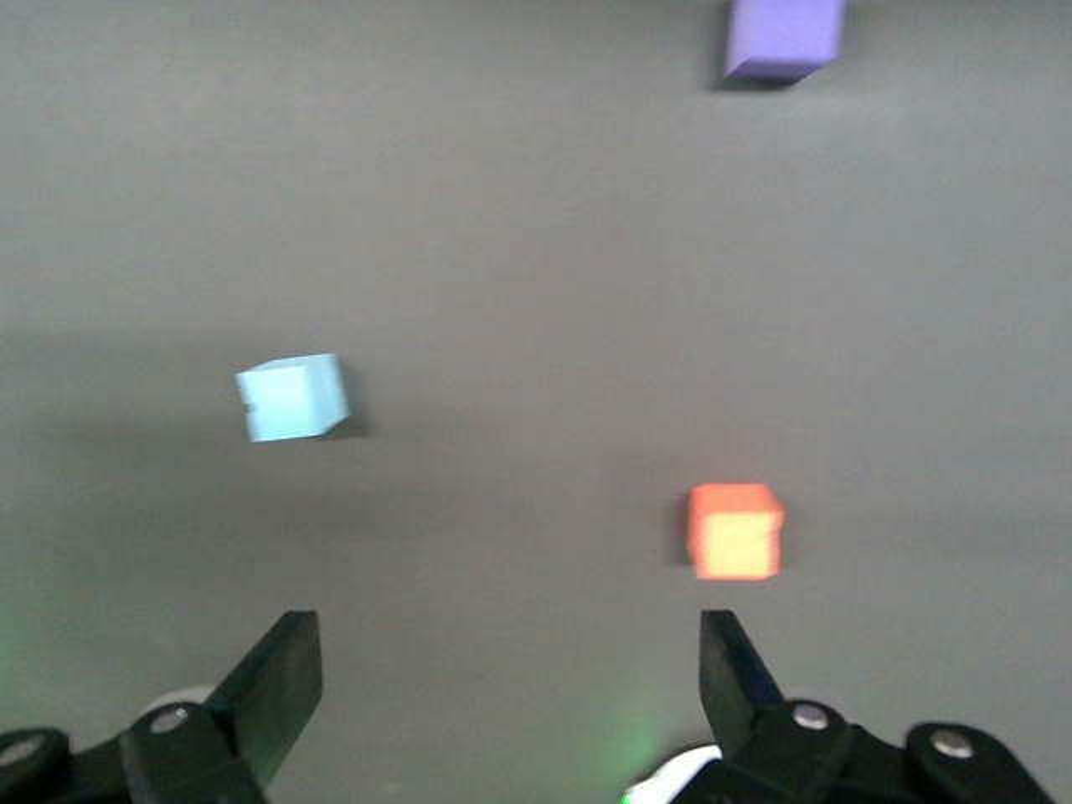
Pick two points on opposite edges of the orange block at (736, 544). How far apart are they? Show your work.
Physical size: about 8.4 cm
Opposite edges: (736, 484), (736, 578)
Size in pixels = 578 - 484 = 94 px
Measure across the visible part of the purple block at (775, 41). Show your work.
Physical size: about 7.8 cm
Opposite edges: (729, 41), (838, 41)
Size in pixels = 838 - 729 = 109 px
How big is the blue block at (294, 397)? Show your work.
Physical size: about 8.6 cm
Opposite edges: (248, 408), (343, 387)
Size in pixels = sqrt((343 - 248)^2 + (408 - 387)^2) = 97 px
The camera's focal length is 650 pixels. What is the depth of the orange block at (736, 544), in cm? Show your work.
Depth = focal length * physical size / size in pixels = 650 * 8.4 / 94 = 58.1 cm
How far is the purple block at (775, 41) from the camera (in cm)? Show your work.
Depth = focal length * physical size / size in pixels = 650 * 7.8 / 109 = 46.5 cm
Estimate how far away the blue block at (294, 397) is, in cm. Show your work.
Depth = focal length * physical size / size in pixels = 650 * 8.6 / 97 = 57.6 cm
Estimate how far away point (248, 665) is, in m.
0.124
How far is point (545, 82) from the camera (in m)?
0.528
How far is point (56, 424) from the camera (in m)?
0.638
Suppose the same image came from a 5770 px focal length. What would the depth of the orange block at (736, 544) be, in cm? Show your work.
Depth = focal length * physical size / size in pixels = 5770 * 8.4 / 94 = 515.6 cm
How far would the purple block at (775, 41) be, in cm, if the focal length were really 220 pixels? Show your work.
Depth = focal length * physical size / size in pixels = 220 * 7.8 / 109 = 15.7 cm
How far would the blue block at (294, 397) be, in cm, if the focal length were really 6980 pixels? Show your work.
Depth = focal length * physical size / size in pixels = 6980 * 8.6 / 97 = 618.8 cm
